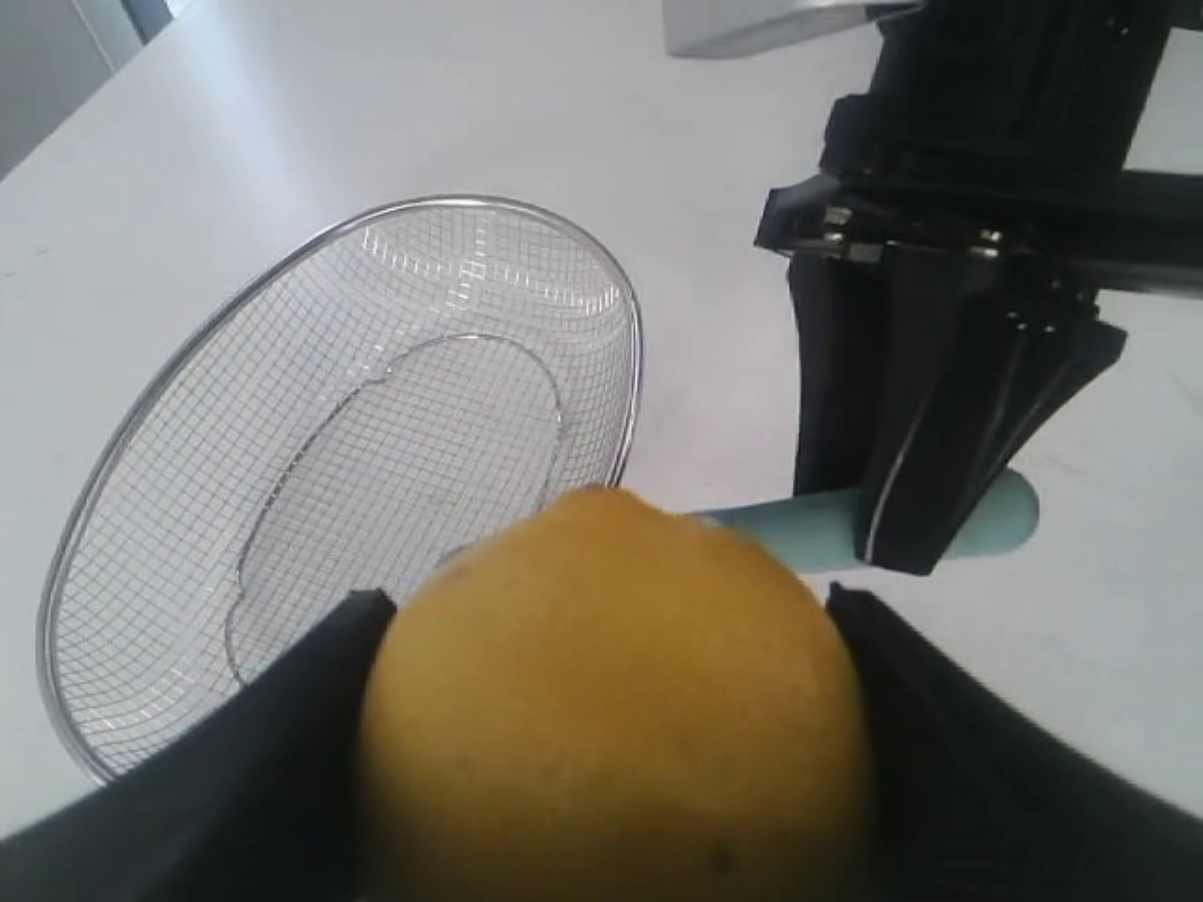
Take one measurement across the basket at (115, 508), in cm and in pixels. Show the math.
Actual size ≈ 27.6 cm
Edge pixels: (40, 610), (619, 267)
Size in the image = √((619 − 40)² + (610 − 267)²) = 673 px
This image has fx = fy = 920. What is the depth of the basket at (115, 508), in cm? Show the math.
Distance = focal length × actual size / size in the image = 920 × 27.6 / 673 = 37.7 cm
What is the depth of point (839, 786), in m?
0.087
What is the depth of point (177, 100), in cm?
64.5
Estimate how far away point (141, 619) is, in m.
0.388
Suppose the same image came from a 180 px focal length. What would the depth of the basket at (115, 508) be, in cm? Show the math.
Distance = focal length × actual size / size in the image = 180 × 27.6 / 673 = 7.4 cm
